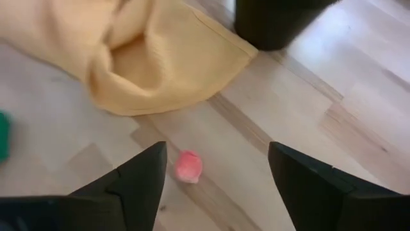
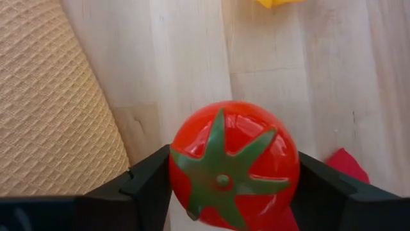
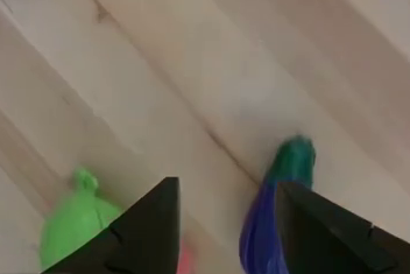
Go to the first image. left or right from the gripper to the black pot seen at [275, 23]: right
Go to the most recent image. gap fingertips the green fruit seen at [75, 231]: 0.113 meters
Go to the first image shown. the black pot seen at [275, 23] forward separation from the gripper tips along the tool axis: 0.128 meters
